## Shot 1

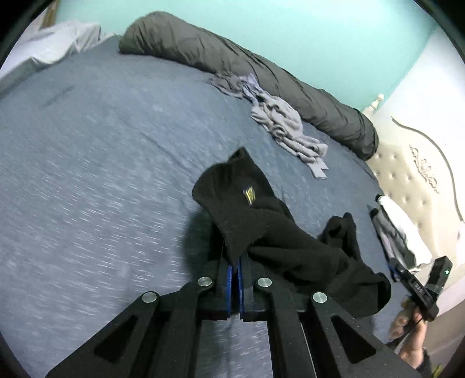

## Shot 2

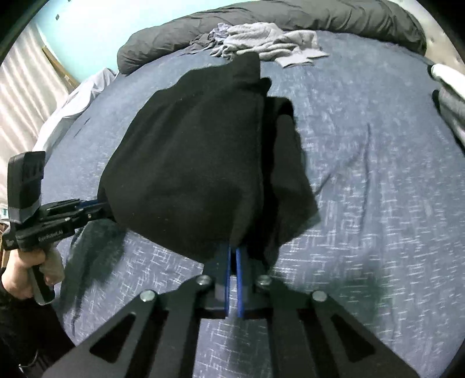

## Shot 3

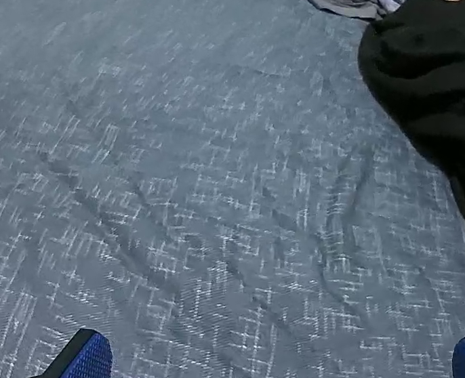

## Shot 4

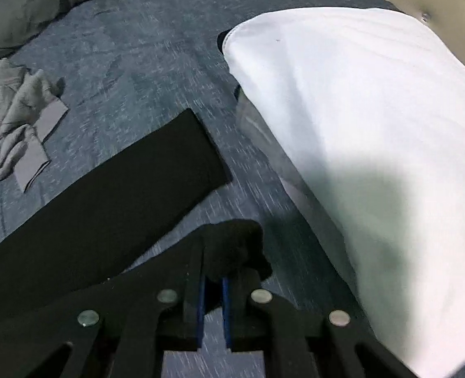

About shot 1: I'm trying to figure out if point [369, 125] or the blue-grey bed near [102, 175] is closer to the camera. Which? The blue-grey bed near [102, 175].
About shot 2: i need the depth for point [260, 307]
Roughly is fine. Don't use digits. Six centimetres.
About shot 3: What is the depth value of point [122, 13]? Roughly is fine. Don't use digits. Forty-four centimetres.
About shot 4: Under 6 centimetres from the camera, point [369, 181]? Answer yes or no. No.
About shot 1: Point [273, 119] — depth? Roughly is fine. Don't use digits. Sixty centimetres.
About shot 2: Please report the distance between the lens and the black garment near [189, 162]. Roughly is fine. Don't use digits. Thirteen centimetres.
